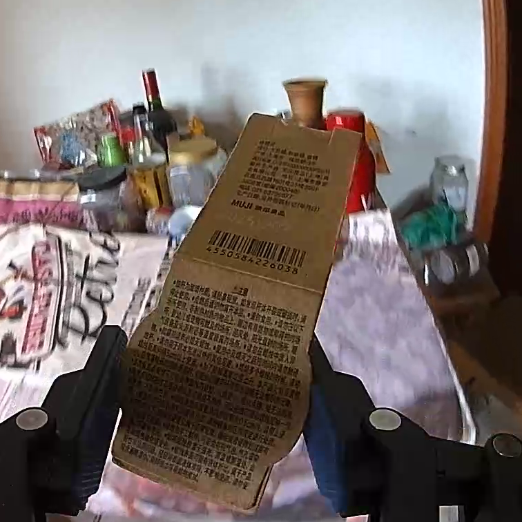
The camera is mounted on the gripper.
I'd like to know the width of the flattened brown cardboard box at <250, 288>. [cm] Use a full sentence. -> The span of the flattened brown cardboard box at <250, 288> from edge to edge is 4.2cm.
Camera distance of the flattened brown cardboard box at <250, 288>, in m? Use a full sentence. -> The range from the camera to the flattened brown cardboard box at <250, 288> is 0.111m.
